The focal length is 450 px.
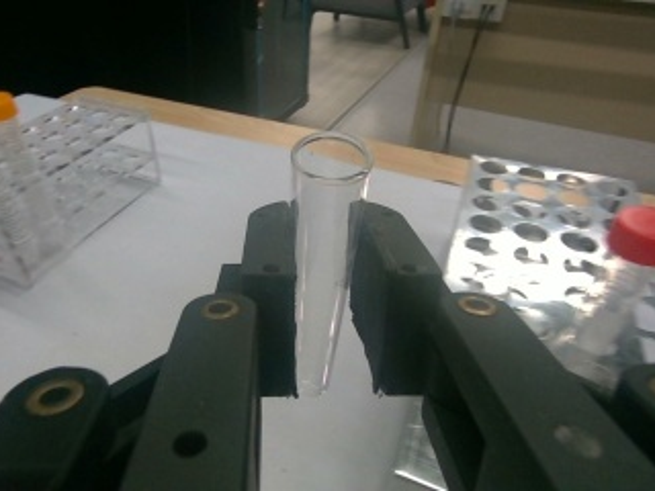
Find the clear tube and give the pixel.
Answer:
(324, 266)

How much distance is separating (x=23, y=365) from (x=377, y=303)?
0.257 m

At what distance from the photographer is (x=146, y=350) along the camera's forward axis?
262 mm

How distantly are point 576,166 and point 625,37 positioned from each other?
0.764m

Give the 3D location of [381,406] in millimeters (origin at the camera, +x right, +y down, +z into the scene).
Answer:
(29, 88, 246)

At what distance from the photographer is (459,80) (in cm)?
142.2

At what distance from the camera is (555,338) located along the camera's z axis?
19.2 cm

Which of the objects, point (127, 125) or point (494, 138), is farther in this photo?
point (494, 138)

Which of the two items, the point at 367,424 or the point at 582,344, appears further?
the point at 367,424

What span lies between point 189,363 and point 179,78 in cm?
154.9

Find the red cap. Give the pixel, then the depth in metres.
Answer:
(645, 236), 0.152 metres

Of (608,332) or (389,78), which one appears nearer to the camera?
(608,332)

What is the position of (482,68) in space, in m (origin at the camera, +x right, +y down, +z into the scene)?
(0.466, -0.539, 1.390)

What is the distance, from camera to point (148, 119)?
1.193 ft

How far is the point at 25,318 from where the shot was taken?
27.4 cm

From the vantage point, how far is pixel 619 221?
0.159m

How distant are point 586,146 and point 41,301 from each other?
2.291 m

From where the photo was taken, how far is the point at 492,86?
141.2cm

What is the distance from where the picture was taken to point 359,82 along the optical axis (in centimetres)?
262.6
